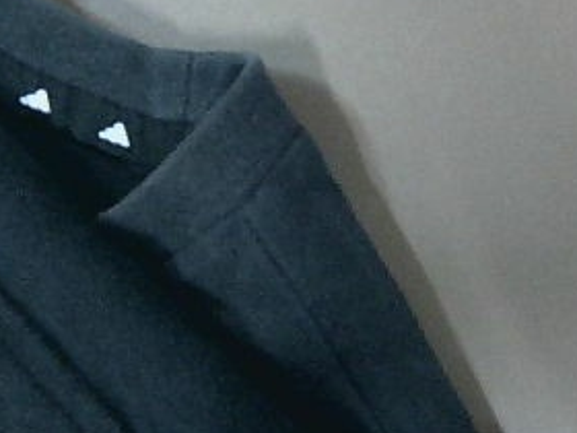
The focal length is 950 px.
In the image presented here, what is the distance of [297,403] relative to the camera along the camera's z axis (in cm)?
18.6

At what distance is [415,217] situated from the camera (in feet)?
0.598

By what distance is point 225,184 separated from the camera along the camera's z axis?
18.7cm

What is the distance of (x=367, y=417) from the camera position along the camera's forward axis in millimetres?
182

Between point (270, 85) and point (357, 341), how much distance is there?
0.171 feet

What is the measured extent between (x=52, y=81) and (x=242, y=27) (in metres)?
0.044

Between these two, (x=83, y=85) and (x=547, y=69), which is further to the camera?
(x=83, y=85)

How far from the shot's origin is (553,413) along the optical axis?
6.80 inches

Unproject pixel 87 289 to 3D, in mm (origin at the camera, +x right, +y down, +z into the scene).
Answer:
(-39, 14, 186)

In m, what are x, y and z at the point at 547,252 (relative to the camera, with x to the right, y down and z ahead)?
(0.047, 0.007, 0.173)

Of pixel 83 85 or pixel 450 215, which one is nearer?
pixel 450 215

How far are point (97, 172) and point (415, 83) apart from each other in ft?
0.235

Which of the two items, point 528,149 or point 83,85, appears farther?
point 83,85

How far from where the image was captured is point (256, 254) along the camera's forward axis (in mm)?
187

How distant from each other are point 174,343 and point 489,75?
3.08 inches

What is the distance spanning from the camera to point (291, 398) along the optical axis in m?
0.187

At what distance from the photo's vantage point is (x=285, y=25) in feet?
0.629

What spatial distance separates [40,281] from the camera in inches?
7.32

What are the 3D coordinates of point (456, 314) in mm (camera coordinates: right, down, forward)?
(31, 18, 180)

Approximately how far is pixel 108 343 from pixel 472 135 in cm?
7.9
